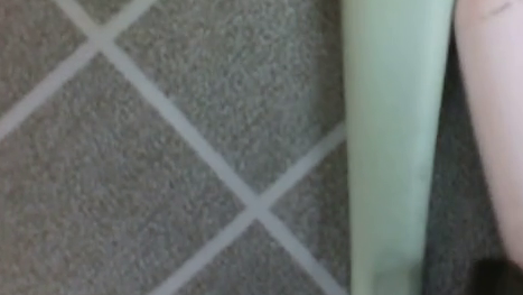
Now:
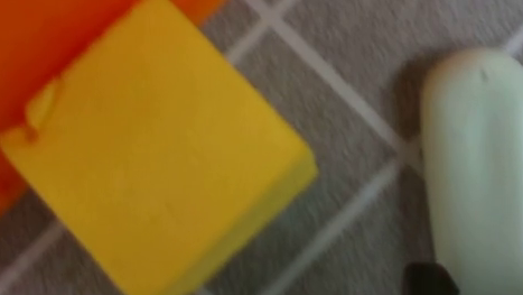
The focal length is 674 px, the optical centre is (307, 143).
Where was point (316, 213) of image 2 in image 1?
out of view
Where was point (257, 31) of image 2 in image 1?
out of view
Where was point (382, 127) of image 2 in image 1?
out of view
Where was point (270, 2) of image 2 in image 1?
out of view
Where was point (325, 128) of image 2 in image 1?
out of view
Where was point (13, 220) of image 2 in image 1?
out of view
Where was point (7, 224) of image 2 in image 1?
out of view
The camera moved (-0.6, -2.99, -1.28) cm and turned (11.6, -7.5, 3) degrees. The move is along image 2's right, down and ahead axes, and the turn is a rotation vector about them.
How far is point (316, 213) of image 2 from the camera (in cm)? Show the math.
Same point in image 1: out of view, so can't triangulate
Depth ~ 14.0 cm
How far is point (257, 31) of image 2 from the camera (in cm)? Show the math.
Same point in image 1: out of view, so can't triangulate
Depth ~ 14.7 cm
